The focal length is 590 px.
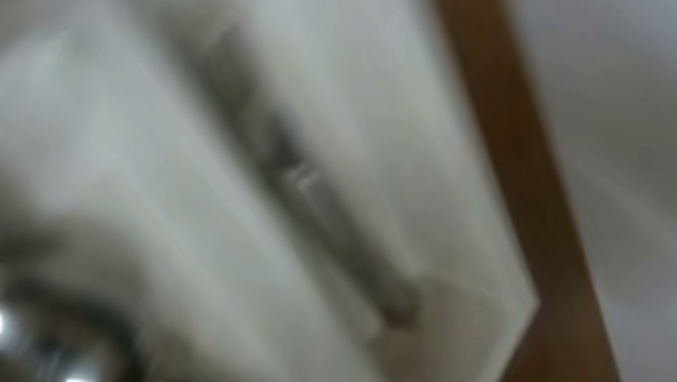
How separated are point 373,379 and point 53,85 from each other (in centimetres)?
18.4

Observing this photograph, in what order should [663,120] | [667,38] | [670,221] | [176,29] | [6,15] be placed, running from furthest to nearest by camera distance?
[670,221] > [663,120] > [667,38] > [176,29] > [6,15]

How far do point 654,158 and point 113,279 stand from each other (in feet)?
1.27

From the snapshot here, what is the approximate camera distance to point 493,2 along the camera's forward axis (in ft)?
1.27

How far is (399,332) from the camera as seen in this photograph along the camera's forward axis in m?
0.31

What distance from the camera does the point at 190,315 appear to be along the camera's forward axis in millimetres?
222

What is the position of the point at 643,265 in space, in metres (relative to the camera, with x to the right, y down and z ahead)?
(0.264, 0.064, 0.496)

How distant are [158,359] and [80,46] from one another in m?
0.11

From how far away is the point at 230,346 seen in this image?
0.771 feet

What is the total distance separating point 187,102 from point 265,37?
5.3 centimetres

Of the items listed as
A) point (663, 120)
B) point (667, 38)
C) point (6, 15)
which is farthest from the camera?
point (663, 120)

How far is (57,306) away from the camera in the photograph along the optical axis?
0.18 metres

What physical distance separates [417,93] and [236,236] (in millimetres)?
102

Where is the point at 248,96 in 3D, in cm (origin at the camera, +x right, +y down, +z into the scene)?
(-3.5, -3.7, 23.8)

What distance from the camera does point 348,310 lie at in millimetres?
284

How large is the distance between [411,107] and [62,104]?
0.471 ft

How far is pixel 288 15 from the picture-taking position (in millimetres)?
254

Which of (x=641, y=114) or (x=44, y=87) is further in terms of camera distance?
(x=641, y=114)

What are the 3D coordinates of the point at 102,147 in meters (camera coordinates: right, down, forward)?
(-0.077, -0.014, 0.196)

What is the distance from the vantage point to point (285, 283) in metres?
0.24

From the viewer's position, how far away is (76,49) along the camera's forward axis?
0.596 feet

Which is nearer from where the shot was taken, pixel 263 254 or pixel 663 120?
pixel 263 254

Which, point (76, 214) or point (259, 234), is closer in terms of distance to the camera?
point (76, 214)
